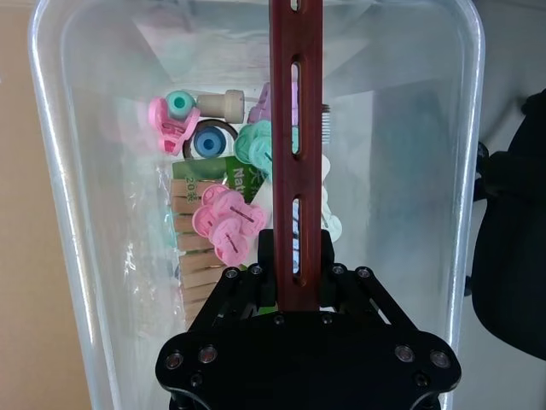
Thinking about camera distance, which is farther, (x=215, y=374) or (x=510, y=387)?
(x=510, y=387)

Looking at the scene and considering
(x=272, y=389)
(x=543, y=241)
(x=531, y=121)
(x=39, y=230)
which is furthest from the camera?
(x=531, y=121)

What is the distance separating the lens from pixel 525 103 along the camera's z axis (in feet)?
3.480

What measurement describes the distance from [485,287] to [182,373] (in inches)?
24.55

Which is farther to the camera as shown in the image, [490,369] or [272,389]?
[490,369]

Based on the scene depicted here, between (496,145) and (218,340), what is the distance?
1253mm

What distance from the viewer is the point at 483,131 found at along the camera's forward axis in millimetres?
1061

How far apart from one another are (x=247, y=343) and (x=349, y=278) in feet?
0.191

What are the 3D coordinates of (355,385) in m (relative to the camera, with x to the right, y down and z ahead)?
(0.025, 0.054, 0.099)

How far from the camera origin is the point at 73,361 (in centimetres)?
44.4

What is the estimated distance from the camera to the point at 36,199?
1.343ft

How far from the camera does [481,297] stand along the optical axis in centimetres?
58.4

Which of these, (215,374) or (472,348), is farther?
(472,348)

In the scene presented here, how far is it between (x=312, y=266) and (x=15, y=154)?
0.418 m

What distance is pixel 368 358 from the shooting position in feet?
0.351

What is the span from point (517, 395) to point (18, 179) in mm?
1599

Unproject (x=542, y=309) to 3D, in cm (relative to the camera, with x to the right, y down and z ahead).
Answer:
(42.7, 16.4, 52.3)

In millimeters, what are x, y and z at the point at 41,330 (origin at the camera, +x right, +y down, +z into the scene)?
(-299, 163, 432)

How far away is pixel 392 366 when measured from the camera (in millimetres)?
104

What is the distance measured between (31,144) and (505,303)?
737 mm

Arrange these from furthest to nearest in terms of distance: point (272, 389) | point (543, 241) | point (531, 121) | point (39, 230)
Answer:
point (531, 121) > point (543, 241) > point (39, 230) > point (272, 389)

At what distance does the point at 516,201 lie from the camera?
0.553m

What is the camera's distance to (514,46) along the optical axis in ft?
3.264
